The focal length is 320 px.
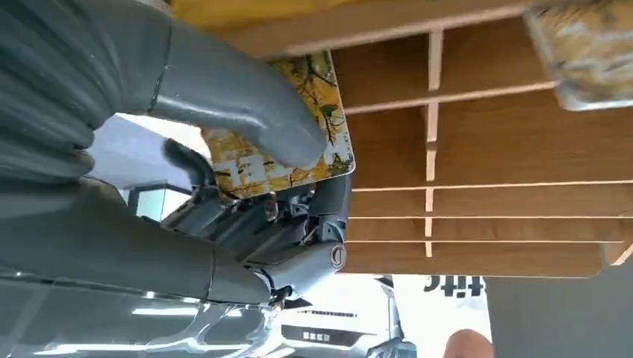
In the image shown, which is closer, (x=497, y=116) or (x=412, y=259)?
(x=497, y=116)

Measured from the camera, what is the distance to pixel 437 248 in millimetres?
231

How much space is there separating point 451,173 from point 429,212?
32mm

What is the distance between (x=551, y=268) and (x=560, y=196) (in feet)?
0.208

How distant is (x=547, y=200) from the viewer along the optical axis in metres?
0.174

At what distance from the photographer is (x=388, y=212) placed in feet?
0.647

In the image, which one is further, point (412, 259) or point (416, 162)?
point (412, 259)

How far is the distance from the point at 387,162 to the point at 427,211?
3.9cm

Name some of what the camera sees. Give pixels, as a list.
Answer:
- yellow patterned card (329, 97)

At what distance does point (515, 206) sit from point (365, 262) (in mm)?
112

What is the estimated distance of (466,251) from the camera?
22.5 centimetres

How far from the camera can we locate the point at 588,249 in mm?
203

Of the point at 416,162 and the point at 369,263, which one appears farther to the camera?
the point at 369,263

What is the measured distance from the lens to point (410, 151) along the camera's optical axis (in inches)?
6.97

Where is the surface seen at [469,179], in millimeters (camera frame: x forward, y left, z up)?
(162, -77, 1)

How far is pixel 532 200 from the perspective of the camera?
0.579 ft

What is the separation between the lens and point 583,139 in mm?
155

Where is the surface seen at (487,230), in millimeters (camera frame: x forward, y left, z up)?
(203, -108, -31)
